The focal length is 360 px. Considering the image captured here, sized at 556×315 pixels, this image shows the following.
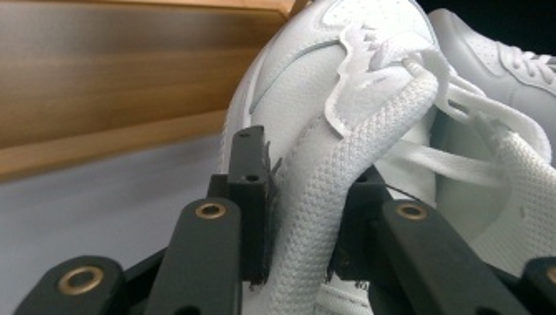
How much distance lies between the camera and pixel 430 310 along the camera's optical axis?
0.06 metres

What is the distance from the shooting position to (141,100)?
322 mm

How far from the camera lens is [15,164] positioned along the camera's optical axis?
231mm

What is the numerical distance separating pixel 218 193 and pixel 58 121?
0.775 ft

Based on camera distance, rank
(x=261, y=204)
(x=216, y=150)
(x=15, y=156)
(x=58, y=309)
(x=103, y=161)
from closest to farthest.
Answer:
1. (x=58, y=309)
2. (x=261, y=204)
3. (x=15, y=156)
4. (x=103, y=161)
5. (x=216, y=150)

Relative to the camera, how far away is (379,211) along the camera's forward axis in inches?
3.31

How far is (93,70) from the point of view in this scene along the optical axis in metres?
0.32

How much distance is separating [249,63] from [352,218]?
37.9cm

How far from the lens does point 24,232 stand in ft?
0.70

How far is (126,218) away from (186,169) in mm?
66

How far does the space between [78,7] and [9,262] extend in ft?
0.92

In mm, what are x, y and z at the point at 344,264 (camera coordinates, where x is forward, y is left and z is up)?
(88, -16, -26)

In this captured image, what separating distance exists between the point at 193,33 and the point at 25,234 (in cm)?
29.5

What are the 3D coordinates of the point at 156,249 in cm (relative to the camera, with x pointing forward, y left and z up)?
(24.5, 8.3, -6.3)

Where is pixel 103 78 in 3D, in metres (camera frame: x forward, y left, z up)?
(0.320, 0.157, 0.071)

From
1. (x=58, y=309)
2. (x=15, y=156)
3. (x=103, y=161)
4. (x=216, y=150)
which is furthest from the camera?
(x=216, y=150)

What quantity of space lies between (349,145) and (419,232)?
1.04 inches

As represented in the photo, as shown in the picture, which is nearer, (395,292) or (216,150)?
(395,292)

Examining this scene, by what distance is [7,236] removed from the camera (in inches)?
8.26

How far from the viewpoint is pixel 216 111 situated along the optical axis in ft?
1.15

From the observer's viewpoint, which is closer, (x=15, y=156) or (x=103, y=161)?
(x=15, y=156)

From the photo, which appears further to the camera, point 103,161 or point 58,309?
point 103,161

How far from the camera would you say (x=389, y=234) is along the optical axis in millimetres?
72
